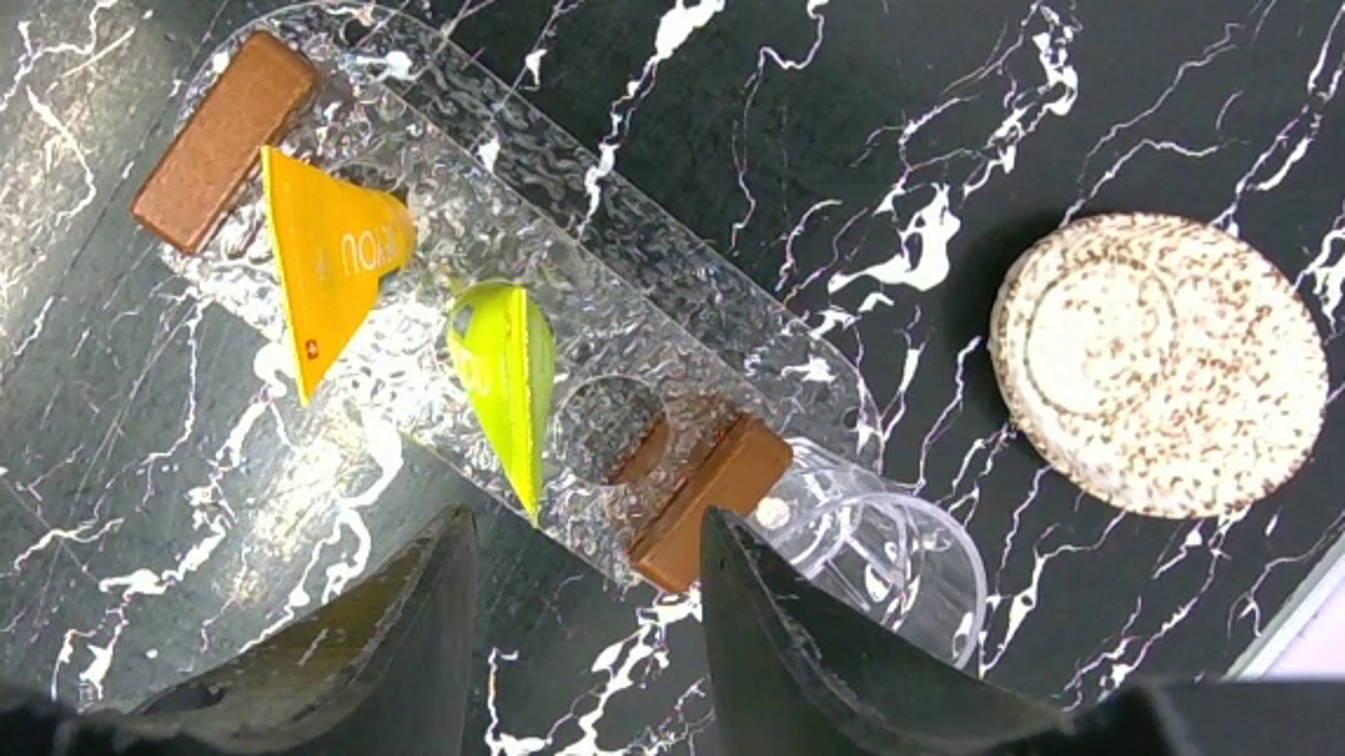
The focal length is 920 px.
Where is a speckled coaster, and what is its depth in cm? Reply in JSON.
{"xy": [1153, 351], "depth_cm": 37.5}
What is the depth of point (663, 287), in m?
0.34
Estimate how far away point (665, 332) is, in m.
0.27
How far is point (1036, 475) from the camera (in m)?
0.39
